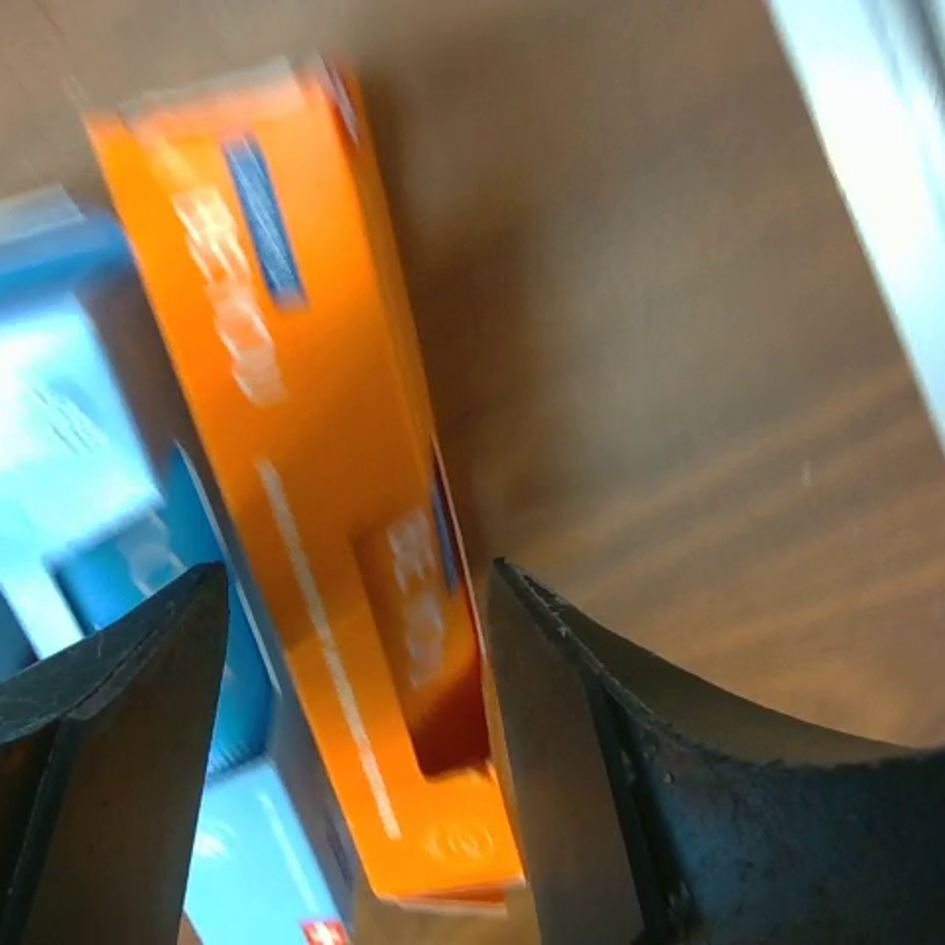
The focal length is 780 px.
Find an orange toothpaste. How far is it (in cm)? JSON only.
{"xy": [308, 455], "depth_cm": 11.9}
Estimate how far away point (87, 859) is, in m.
0.076
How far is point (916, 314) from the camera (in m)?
0.141
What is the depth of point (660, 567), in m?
0.168
